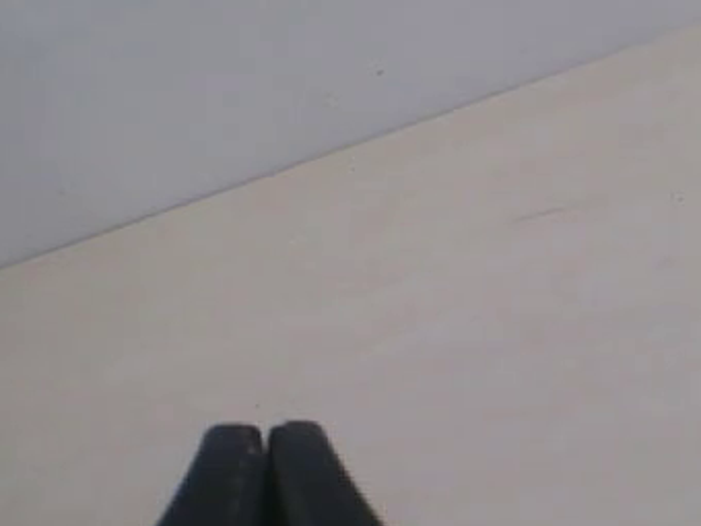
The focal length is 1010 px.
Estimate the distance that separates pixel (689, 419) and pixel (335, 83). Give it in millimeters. Looks like 330 mm.
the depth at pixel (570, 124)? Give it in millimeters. I'd estimate 595 mm.
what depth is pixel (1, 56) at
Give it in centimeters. The depth is 64.2 cm.
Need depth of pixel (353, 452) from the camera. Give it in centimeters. About 46.2 cm.
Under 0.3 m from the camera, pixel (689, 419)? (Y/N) N
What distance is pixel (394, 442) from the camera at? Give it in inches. Estimated at 18.0 in.
